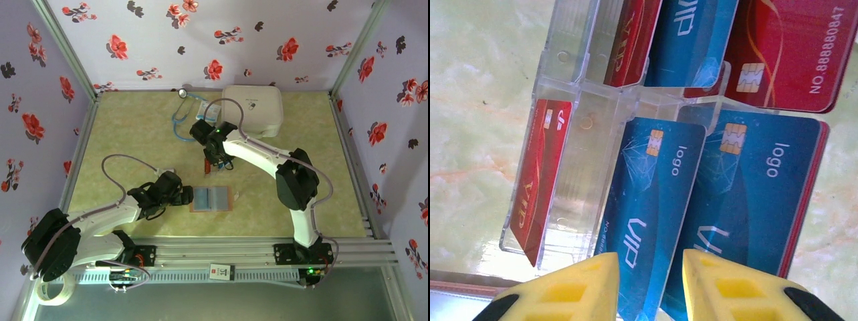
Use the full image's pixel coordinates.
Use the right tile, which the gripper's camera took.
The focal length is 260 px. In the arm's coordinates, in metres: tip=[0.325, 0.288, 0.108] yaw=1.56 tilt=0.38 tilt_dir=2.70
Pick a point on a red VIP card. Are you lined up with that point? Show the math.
Red VIP card: pixel (541, 174)
Where the gripper would land: (646, 250)
Offset right in the image: about -0.049 m
Offset up in the image: about 0.026 m
Image right, in the arm's axes = (cos(yaw), sin(yaw)) = (cos(1.56), sin(1.56)) = (0.011, 1.000)
Image up, in the arm's axes = (-sin(yaw), cos(yaw)) = (-1.000, 0.011)
Move = offset right * image right + offset up * image up = -0.049 * (0.011, 1.000) + 0.026 * (-1.000, 0.011) = (-0.027, -0.049) m
Goal = tip + move = (0.325, 0.288) + (-0.027, -0.049) = (0.298, 0.239) m
Length of the move = sqrt((-0.027)^2 + (-0.049)^2) = 0.056 m
Lined up (within 0.02 m)? 0.056 >= 0.02, so no
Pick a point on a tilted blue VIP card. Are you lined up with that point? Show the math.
Tilted blue VIP card: pixel (654, 194)
Where the gripper would land: (646, 250)
Offset right in the image: about 0.005 m
Offset up in the image: about 0.022 m
Image right, in the arm's axes = (cos(yaw), sin(yaw)) = (cos(1.56), sin(1.56)) = (0.011, 1.000)
Image up, in the arm's axes = (-sin(yaw), cos(yaw)) = (-1.000, 0.011)
Move = offset right * image right + offset up * image up = 0.005 * (0.011, 1.000) + 0.022 * (-1.000, 0.011) = (-0.022, 0.005) m
Goal = tip + move = (0.325, 0.288) + (-0.022, 0.005) = (0.303, 0.293) m
Length of the move = sqrt((-0.022)^2 + 0.005^2) = 0.023 m
Lined up (within 0.02 m)? 0.023 >= 0.02, so no
